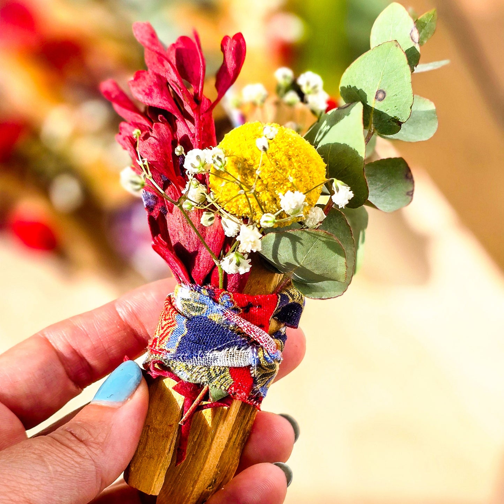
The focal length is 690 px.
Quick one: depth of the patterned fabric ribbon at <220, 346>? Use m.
Roughly 0.179 m from the viewpoint.

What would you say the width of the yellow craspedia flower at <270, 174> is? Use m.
Just about 0.028 m.

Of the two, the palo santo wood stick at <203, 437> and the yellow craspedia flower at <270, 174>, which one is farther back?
The palo santo wood stick sits farther back.

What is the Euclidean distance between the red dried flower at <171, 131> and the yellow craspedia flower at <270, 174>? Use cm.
About 3.4 cm, straight-line.

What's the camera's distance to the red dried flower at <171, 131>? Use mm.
183 mm from the camera.

